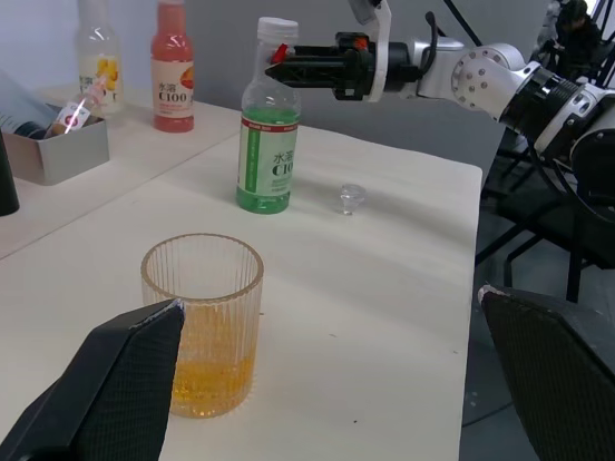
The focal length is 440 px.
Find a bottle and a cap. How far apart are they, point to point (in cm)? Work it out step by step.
Bottle: at (272, 105), depth ≈ 43.7 cm
Cap: at (274, 30), depth ≈ 41.0 cm
Gap in the image plane ≈ 6.2 cm
Depth gap = 43.7 - 41.0 = 2.7 cm
Total distance = √(gap in the image plane² + depth gap²) = √(6.2² + 2.7²) = 6.8 cm
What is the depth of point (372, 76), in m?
0.434
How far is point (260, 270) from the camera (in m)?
0.250
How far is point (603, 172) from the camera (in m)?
0.371
